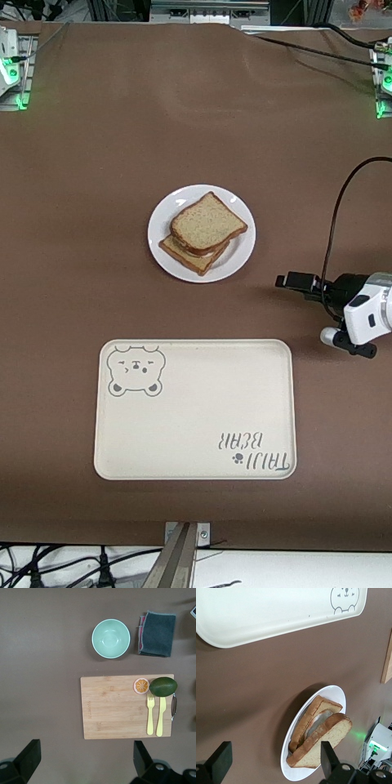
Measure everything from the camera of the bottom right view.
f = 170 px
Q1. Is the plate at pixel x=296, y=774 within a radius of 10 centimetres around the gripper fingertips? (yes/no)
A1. no

